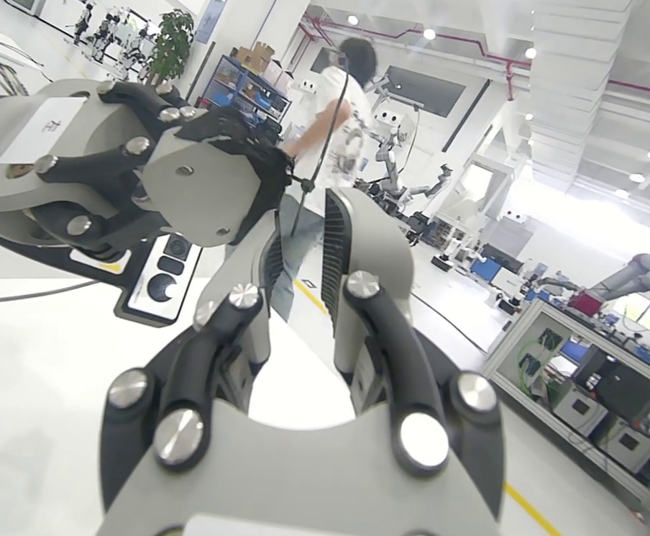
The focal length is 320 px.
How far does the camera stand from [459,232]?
6.373 m

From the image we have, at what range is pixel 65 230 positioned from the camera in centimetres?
10.9

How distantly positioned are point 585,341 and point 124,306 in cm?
358.6

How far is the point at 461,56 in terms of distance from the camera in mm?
5393

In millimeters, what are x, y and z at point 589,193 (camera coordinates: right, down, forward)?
(4670, -1394, 5846)

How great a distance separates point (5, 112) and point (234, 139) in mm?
108

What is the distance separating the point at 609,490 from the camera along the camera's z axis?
2.726 metres

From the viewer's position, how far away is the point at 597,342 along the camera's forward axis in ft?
9.438

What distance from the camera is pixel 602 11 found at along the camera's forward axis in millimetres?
3183

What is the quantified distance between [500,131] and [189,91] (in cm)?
584.4

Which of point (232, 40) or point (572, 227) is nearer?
point (232, 40)

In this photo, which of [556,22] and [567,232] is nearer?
[556,22]

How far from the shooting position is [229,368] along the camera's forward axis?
7.8 cm

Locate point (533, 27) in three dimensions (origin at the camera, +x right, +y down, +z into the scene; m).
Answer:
(2.631, -3.044, 3.738)

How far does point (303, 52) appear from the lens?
20.942ft

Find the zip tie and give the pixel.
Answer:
(328,129)

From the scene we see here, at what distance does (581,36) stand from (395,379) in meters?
5.356

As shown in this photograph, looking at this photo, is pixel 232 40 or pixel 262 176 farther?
pixel 232 40
